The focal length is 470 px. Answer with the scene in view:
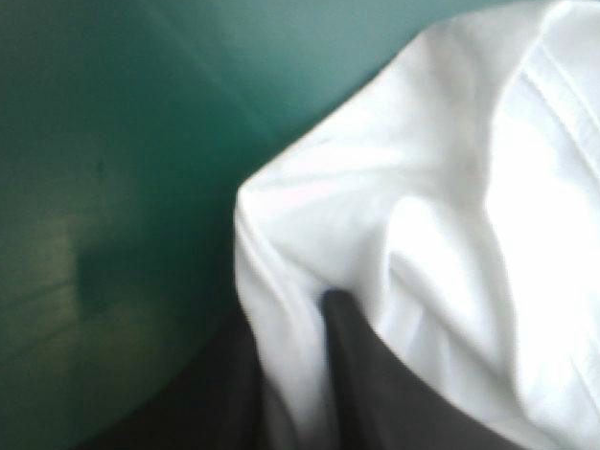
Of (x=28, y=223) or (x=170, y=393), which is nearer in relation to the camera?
(x=170, y=393)

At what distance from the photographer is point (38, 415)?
0.120m

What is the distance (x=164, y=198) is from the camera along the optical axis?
0.359 feet

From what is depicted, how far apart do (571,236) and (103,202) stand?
0.117 metres

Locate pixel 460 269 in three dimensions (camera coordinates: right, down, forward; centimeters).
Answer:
(4.0, 1.1, 12.0)

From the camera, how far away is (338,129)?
0.112 m

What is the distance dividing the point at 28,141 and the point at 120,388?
0.063 metres

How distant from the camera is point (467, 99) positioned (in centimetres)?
11.4

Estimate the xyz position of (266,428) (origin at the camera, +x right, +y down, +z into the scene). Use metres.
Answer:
(-0.007, 0.044, 0.106)

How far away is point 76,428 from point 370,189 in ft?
0.310

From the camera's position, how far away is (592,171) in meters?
0.121

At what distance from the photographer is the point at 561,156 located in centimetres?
12.0

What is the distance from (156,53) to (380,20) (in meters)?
0.050

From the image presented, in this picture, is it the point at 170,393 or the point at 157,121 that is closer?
the point at 170,393

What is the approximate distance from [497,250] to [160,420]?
89 mm

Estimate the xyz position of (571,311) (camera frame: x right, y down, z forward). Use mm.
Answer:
(72, 23, 130)

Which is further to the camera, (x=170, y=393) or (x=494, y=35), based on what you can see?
(x=494, y=35)

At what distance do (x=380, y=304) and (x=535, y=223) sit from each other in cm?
4.6

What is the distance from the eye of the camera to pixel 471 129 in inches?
4.53

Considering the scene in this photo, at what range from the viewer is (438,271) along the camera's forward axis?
0.118m

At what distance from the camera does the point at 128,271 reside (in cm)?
11.3
